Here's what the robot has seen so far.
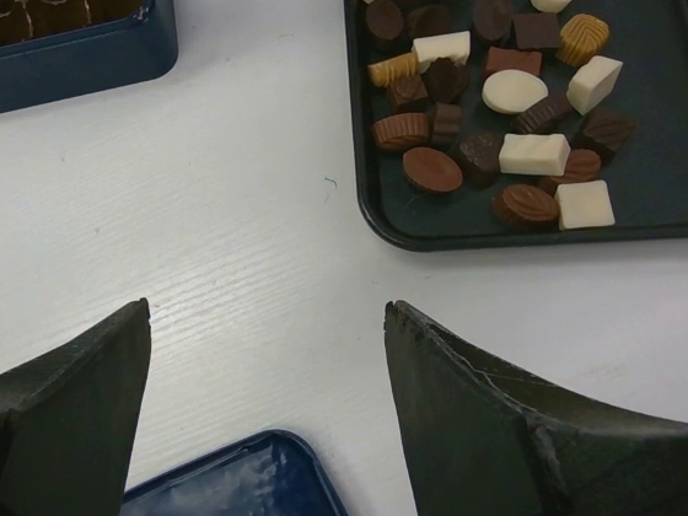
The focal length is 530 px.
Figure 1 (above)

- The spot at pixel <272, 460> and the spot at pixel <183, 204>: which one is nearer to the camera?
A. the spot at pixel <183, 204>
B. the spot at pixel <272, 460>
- B. the spot at pixel <272, 460>
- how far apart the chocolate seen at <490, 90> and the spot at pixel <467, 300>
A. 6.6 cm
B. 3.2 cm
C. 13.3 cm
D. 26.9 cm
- C. 13.3 cm
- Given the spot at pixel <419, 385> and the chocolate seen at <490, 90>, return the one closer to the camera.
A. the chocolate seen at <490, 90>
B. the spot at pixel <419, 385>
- B. the spot at pixel <419, 385>
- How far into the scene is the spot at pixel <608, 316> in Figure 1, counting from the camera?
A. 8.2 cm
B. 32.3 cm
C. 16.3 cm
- B. 32.3 cm
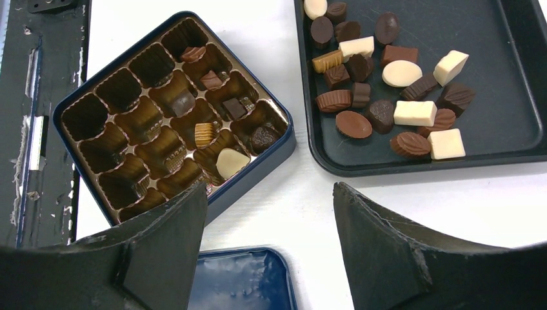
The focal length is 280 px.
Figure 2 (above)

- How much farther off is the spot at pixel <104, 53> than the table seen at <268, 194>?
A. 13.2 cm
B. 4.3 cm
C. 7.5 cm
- C. 7.5 cm
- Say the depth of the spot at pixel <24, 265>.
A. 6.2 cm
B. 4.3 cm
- B. 4.3 cm
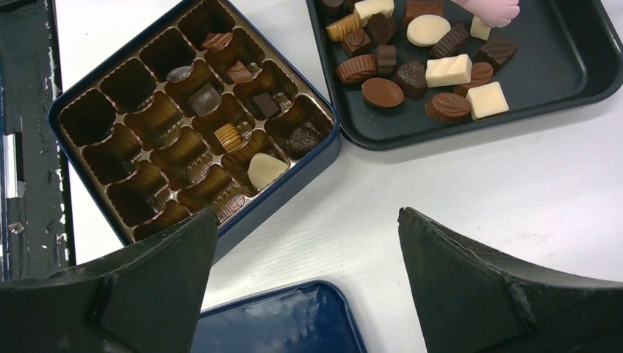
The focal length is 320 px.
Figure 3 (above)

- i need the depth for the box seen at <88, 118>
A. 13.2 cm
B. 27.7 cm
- B. 27.7 cm
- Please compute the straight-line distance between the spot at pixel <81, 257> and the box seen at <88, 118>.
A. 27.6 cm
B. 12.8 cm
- B. 12.8 cm
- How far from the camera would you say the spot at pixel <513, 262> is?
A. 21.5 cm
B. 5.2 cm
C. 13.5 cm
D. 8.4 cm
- D. 8.4 cm
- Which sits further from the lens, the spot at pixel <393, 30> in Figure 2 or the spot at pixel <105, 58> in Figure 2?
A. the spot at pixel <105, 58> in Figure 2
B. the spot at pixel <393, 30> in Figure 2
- A. the spot at pixel <105, 58> in Figure 2
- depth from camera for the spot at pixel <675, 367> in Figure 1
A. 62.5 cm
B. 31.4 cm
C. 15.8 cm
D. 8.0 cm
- B. 31.4 cm
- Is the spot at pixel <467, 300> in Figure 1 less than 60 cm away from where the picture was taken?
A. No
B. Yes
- B. Yes
